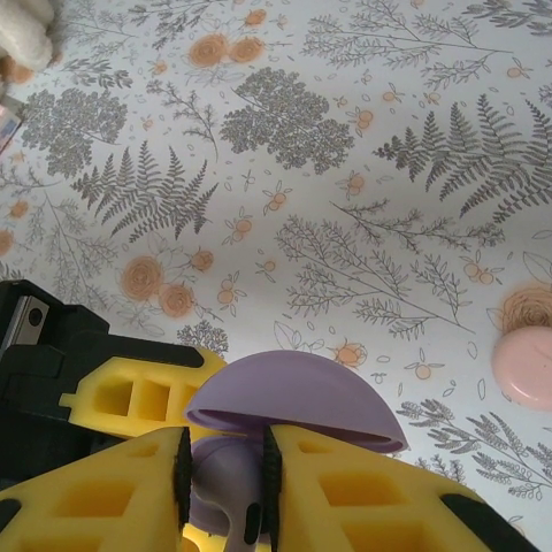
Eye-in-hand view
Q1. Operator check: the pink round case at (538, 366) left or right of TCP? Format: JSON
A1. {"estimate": "right"}

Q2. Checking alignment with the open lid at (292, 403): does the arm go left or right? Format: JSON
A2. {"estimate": "right"}

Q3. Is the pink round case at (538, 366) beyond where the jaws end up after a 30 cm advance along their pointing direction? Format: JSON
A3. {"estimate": false}

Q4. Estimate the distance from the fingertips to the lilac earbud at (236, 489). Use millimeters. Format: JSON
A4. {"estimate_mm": 8}

